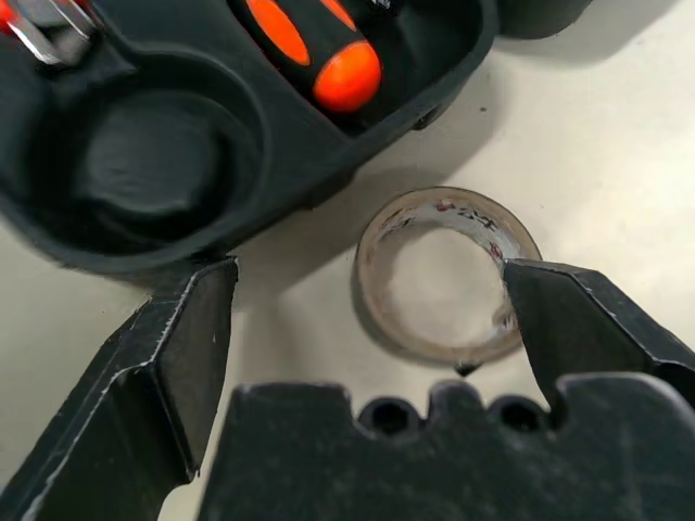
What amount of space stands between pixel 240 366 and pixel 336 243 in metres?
0.044

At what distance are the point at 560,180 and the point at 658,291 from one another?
44mm

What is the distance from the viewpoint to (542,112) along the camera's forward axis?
14.7cm

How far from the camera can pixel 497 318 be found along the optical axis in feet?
0.408

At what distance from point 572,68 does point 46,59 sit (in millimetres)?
166

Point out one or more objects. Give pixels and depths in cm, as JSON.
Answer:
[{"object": "tape roll", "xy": [451, 270], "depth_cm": 12.9}]

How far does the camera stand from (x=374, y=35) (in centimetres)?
13.9

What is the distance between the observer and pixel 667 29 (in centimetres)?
16.0

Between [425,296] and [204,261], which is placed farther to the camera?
[425,296]

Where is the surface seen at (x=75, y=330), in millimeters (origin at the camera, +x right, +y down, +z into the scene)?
(-69, 19, 109)

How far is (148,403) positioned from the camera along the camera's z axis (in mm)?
61

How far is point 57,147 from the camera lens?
0.106 meters

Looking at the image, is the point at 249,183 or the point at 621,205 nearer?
the point at 249,183

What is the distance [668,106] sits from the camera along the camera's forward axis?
0.153 metres

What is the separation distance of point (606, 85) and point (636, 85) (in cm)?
1.2

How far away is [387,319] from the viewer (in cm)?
11.8

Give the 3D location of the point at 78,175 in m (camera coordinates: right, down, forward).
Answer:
(-0.065, -0.020, 0.105)
